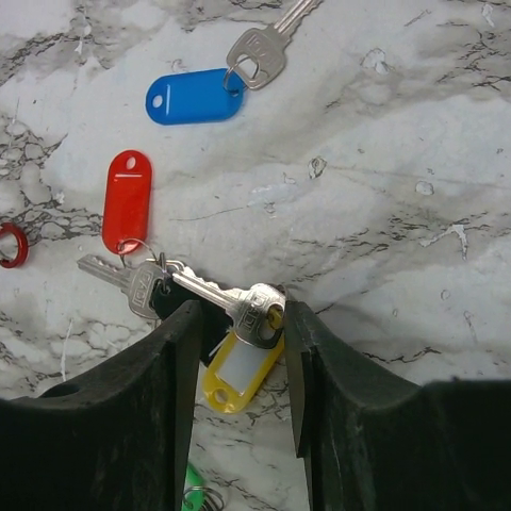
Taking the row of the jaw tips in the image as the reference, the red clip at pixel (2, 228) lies above it.
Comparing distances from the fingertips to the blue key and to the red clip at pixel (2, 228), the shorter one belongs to the blue key.
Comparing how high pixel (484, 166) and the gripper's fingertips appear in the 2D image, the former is higher.
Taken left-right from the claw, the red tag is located 5.3 cm to the left.
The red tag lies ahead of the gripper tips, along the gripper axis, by 6.8 cm.
